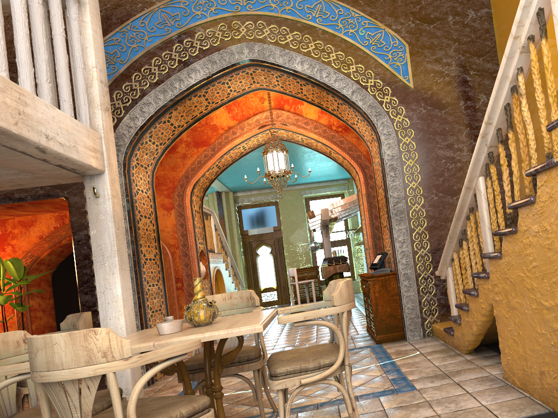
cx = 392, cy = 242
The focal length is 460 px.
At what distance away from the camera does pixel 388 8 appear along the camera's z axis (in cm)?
711

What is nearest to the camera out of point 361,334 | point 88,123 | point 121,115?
point 88,123

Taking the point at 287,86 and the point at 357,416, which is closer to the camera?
the point at 357,416

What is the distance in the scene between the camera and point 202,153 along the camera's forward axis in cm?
965

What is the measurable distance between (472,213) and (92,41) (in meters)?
4.10

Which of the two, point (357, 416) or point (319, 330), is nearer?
point (357, 416)

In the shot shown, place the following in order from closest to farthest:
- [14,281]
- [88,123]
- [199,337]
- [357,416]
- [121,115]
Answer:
[199,337] < [357,416] < [88,123] < [121,115] < [14,281]

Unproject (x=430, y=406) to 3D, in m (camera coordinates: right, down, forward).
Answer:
(0.36, 1.37, 3.86)

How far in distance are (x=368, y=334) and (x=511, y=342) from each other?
4.19m

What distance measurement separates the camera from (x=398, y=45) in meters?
7.10

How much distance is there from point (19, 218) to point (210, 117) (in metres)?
4.13

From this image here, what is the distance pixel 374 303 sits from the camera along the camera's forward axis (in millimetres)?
6951

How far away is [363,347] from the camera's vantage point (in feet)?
22.5

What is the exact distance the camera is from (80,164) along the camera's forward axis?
3.98 metres

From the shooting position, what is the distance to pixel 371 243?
10.0 meters

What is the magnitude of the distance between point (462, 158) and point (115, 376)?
5.88 meters

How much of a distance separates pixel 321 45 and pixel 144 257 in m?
4.01

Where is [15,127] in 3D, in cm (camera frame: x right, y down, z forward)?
(-252, -77, 310)

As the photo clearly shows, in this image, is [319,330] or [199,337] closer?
[199,337]

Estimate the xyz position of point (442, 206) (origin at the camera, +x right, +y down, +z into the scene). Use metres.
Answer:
(0.77, -0.55, 7.09)

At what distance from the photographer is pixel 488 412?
11.6ft

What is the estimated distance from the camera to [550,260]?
3.16m

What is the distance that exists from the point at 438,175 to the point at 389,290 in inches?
75.0
